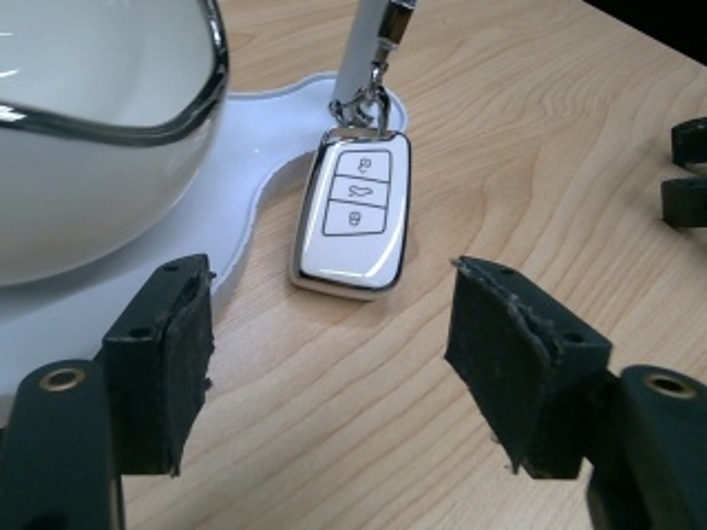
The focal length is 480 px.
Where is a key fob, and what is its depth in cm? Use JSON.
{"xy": [347, 250], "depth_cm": 17.2}
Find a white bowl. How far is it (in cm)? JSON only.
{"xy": [16, 115], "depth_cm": 8.9}
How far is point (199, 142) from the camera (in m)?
0.132
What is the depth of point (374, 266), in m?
0.172
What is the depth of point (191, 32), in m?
0.156
